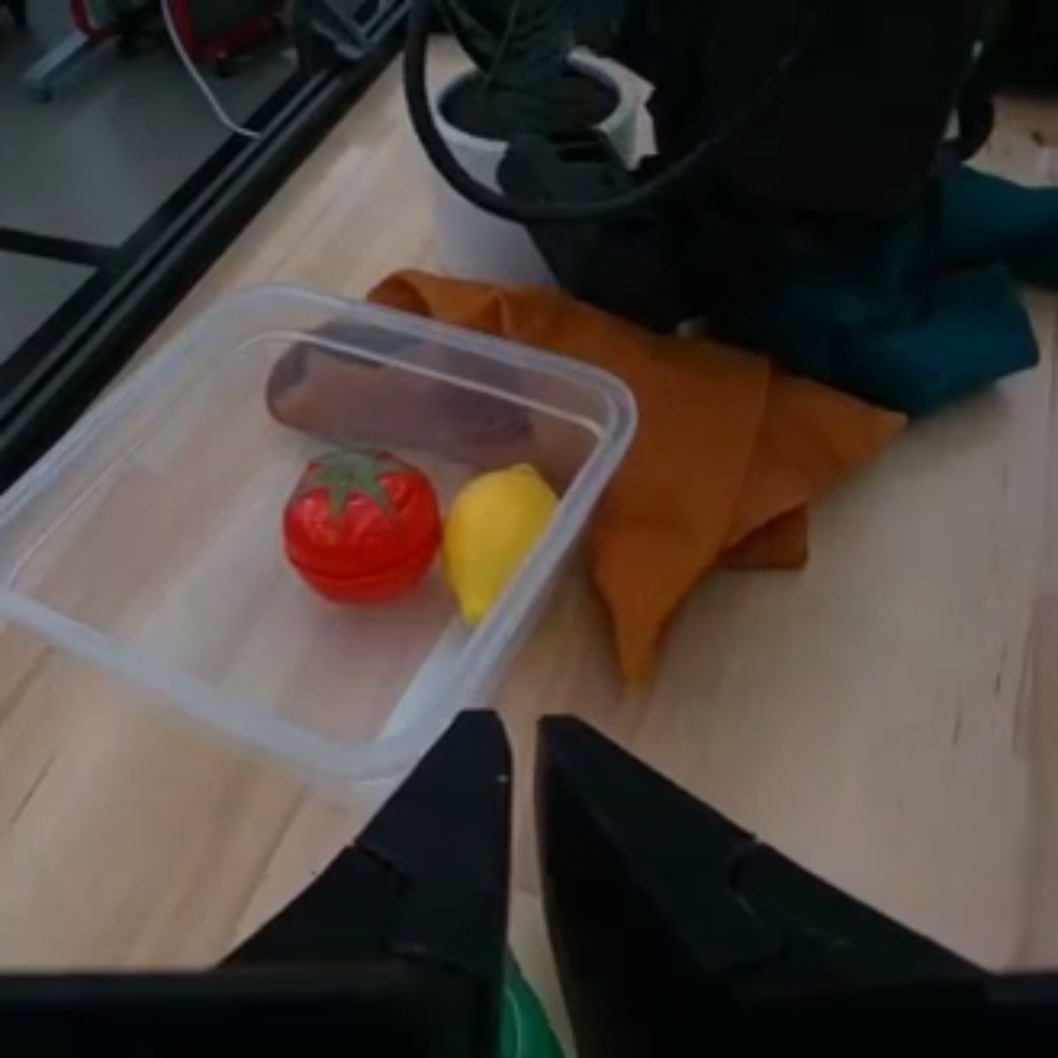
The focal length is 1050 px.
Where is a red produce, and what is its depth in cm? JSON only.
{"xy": [364, 525], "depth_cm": 34.0}
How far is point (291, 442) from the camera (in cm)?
43.8
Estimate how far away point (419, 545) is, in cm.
34.7
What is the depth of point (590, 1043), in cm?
8.5
